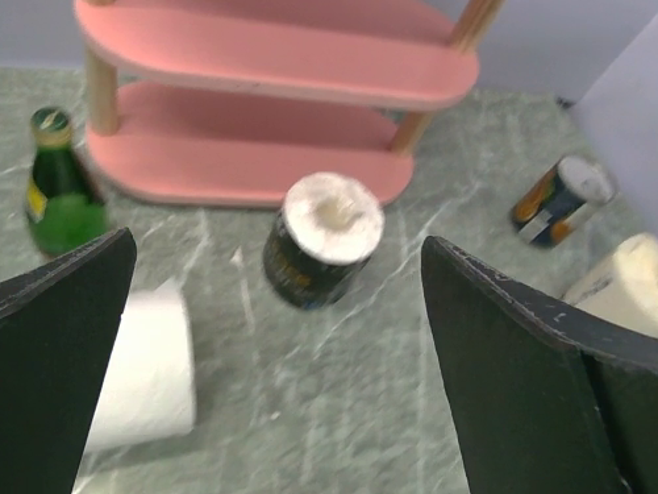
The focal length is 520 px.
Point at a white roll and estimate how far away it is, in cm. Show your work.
Pixel: (146, 399)
Opposite edges: (137, 443), (179, 291)
Size in pixels = sqrt((179 - 137)^2 + (443 - 291)^2) = 158 px
Actual size ≈ 11.2 cm
Depth = focal length * actual size / size in pixels = 520 * 11.2 / 158 = 36.9 cm
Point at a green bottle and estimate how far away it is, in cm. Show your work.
Pixel: (65, 202)
Opposite edges: (27, 192), (85, 167)
Size in pixels = sqrt((85 - 27)^2 + (192 - 167)^2) = 63 px
Actual size ≈ 4.9 cm
Depth = focal length * actual size / size in pixels = 520 * 4.9 / 63 = 40.4 cm
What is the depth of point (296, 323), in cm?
52.1
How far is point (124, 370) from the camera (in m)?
0.352
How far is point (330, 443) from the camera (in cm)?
45.9
